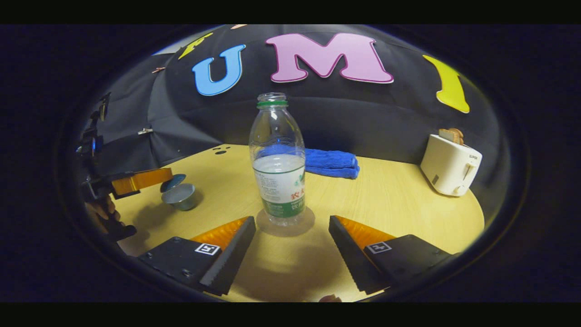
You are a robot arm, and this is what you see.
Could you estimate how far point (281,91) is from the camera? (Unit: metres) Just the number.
0.484
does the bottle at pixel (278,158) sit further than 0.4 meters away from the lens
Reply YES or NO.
NO.
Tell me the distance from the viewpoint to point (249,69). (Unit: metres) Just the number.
0.442
